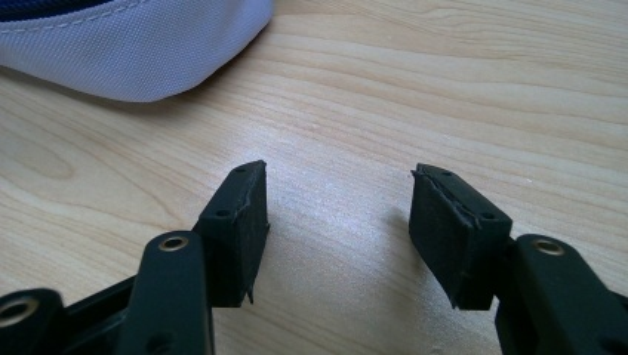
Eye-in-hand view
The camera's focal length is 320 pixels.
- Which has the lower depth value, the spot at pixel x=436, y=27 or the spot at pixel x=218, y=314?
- The spot at pixel x=218, y=314.
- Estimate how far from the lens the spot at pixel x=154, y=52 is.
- Approximately 10.7 centimeters.
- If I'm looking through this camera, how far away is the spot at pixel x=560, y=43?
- Approximately 15.9 centimeters.
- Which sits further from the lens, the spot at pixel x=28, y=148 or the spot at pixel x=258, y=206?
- The spot at pixel x=28, y=148.
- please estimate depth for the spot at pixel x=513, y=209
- Approximately 11.4 centimeters.
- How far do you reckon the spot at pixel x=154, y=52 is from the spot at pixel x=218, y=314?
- Approximately 8.7 centimeters.
